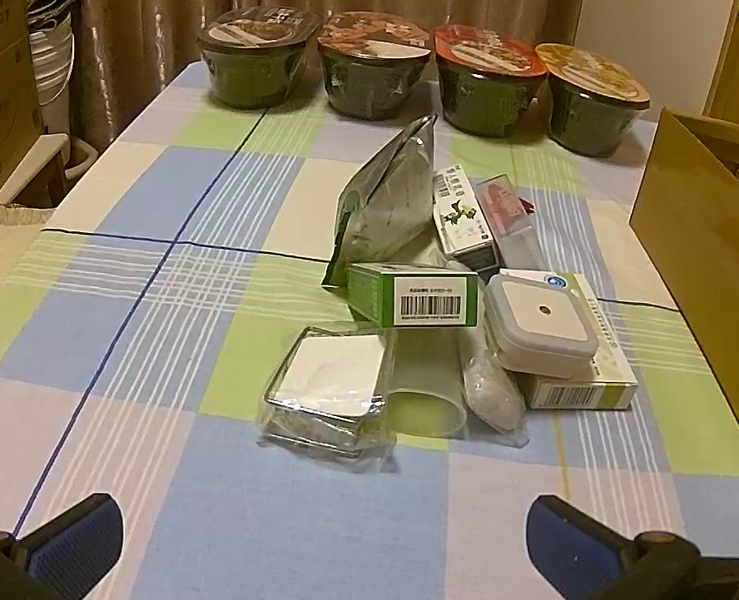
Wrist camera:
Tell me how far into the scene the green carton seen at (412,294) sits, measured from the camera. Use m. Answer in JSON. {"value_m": 0.332}
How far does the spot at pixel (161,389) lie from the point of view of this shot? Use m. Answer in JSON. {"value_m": 0.362}
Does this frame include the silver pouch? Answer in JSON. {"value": true}
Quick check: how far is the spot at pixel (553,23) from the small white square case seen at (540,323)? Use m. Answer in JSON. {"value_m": 1.392}
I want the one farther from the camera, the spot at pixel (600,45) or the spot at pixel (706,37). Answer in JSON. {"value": "spot at pixel (600,45)"}
